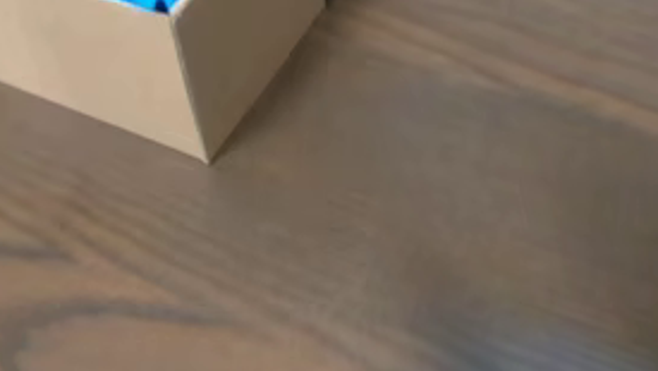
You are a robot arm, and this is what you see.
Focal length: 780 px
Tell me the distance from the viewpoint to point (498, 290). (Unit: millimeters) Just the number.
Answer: 350
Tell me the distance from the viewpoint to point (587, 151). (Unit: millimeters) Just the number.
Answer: 393
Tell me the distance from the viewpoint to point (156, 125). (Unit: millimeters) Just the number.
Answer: 394
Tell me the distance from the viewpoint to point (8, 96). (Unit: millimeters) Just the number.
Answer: 433
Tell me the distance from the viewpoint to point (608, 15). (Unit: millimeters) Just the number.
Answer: 451
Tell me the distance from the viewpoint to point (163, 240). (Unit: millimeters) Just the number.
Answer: 374
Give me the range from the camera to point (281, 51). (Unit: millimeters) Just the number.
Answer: 435
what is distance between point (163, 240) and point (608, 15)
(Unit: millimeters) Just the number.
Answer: 287
